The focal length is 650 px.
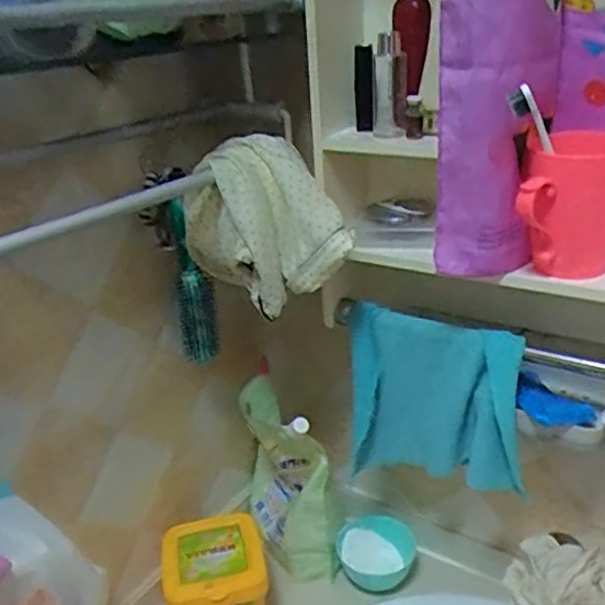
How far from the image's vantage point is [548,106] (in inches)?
21.84

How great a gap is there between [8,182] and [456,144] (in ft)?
1.256

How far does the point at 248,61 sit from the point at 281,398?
1.515 ft

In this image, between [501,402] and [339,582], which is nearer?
[501,402]

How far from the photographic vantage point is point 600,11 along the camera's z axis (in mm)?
510

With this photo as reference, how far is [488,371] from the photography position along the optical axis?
0.630 m

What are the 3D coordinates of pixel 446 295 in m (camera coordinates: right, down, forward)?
(0.177, -0.009, 0.797)

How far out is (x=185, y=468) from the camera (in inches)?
32.58

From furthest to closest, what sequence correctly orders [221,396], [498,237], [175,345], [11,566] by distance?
[221,396], [175,345], [498,237], [11,566]

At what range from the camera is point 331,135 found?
0.631 m

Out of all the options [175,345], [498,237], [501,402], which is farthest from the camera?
[175,345]

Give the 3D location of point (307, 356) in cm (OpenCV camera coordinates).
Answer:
(0.7, 7.5, 89.4)

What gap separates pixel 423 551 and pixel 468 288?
358 millimetres

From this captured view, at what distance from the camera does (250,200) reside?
0.597 meters

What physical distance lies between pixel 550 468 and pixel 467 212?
1.183 ft

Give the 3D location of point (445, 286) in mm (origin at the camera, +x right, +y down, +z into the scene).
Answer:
(176, -20, 796)

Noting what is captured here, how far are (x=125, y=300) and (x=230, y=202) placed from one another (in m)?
0.177

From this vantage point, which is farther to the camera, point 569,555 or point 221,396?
point 221,396

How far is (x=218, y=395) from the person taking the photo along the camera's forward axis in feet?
2.758

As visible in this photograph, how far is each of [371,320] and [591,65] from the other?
0.315m

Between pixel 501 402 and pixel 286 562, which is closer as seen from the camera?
pixel 501 402

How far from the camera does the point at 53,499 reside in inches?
27.05

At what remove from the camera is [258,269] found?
59.3cm
